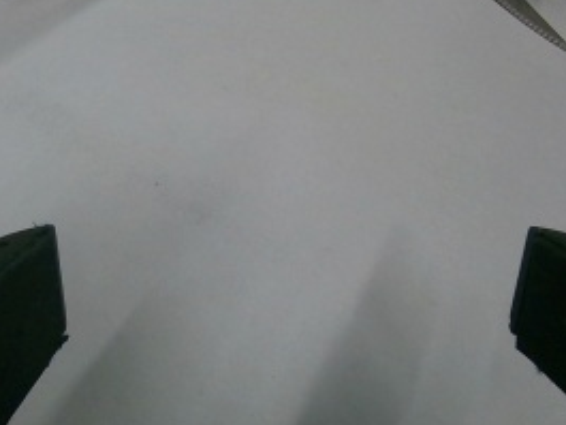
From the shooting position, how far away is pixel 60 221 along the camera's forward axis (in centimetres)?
12.6

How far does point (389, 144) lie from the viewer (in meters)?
0.175

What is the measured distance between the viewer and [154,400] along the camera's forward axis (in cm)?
10.6

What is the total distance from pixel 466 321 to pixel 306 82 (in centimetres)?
10.4

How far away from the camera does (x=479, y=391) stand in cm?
12.8

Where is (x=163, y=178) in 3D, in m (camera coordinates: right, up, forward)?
(-0.038, 0.011, 0.143)

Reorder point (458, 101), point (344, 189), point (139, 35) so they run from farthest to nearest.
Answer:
point (458, 101)
point (139, 35)
point (344, 189)

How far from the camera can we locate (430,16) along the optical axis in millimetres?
235

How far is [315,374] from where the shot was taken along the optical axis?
0.119 m

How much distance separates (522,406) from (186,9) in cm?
18.5

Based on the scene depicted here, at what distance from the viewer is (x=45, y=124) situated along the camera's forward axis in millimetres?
143

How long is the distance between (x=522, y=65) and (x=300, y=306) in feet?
0.571

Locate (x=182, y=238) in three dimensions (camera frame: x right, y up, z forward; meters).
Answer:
(-0.029, -0.007, 0.132)

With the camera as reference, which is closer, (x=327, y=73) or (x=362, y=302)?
(x=362, y=302)

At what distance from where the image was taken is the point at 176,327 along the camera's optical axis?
11.7cm

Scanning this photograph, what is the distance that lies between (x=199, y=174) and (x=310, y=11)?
0.111 m

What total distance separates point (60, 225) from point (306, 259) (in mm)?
71

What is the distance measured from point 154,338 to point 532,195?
0.470 feet

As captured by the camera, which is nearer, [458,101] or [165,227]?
[165,227]

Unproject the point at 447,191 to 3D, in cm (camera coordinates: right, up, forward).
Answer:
(5.7, 0.7, 16.8)

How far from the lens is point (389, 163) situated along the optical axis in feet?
0.554

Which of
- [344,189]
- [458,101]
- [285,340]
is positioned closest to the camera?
[285,340]
